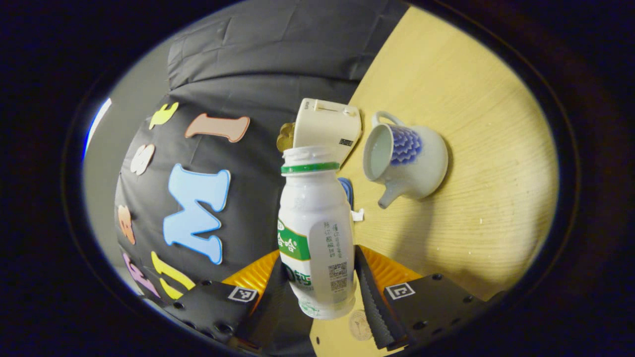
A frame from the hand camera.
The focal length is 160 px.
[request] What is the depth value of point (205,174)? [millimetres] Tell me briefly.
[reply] I'd estimate 439 millimeters.
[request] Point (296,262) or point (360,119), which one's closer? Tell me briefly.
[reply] That would be point (296,262).
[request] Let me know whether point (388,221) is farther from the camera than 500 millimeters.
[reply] No
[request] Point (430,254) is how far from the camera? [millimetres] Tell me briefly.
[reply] About 110 millimeters.
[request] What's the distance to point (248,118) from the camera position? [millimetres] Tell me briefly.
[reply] About 554 millimeters from the camera.
